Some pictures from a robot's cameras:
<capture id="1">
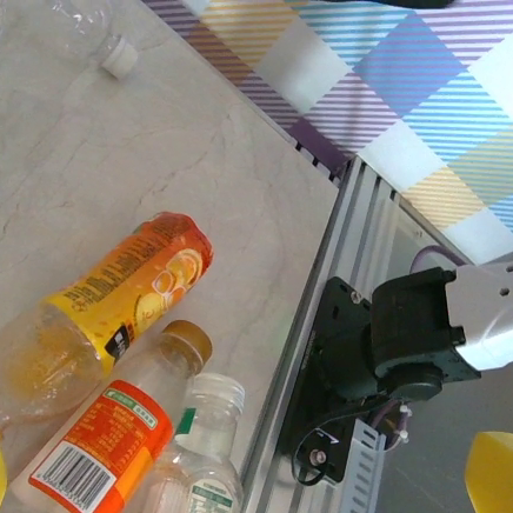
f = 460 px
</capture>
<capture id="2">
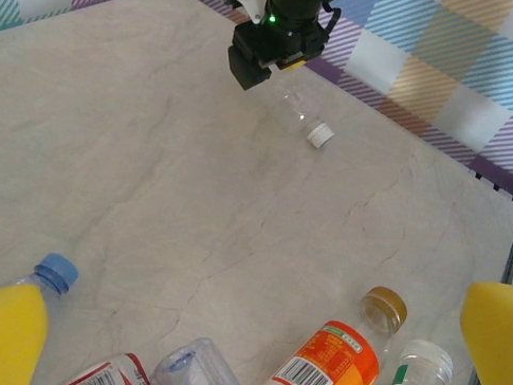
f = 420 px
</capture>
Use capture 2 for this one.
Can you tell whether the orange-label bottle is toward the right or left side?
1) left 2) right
2
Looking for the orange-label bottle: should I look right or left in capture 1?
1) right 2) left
2
